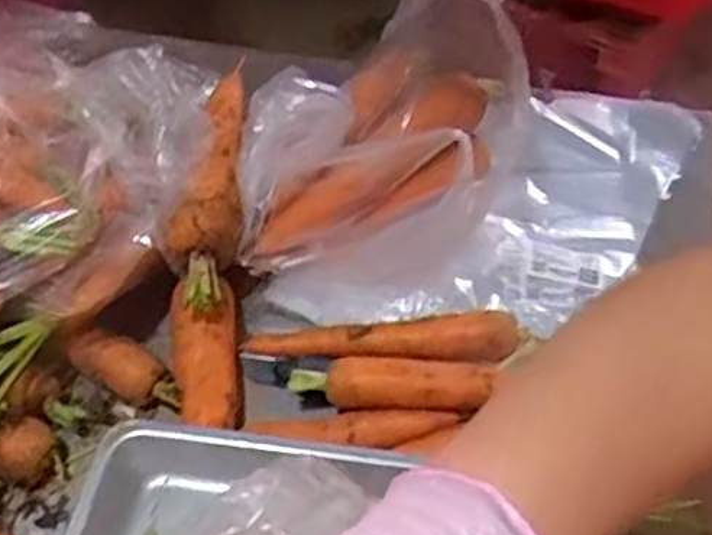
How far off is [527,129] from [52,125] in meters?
0.376

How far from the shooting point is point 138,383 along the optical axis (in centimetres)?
58.0

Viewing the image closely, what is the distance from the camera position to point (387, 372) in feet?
1.827

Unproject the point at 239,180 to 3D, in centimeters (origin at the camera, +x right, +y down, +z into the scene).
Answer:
(-8.6, -6.4, 62.1)

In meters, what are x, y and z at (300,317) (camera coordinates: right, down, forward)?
(-0.041, 0.037, 0.631)

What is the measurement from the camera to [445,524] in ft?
0.829

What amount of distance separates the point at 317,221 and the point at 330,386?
0.427 feet

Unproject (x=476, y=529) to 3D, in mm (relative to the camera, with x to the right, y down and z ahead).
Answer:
(35, 77, 250)

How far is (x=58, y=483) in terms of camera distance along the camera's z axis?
56.2 cm

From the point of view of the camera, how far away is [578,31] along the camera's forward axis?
156.8 cm

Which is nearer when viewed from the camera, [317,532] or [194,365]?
[317,532]

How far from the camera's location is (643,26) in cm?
156.0

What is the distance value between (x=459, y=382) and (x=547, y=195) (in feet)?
0.718

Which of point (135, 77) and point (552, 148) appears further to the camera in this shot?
point (552, 148)

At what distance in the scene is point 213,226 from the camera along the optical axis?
0.592m

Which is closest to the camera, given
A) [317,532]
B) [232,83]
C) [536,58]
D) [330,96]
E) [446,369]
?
[317,532]

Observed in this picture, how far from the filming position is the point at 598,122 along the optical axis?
29.18 inches

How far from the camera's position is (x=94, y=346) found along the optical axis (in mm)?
591

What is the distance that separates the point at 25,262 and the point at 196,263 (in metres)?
0.111

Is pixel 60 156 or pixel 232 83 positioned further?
pixel 232 83

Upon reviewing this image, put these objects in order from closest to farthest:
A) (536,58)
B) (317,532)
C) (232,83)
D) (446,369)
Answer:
(317,532) < (446,369) < (232,83) < (536,58)

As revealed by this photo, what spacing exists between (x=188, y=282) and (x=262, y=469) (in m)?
0.187

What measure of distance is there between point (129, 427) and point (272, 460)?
3.08 inches
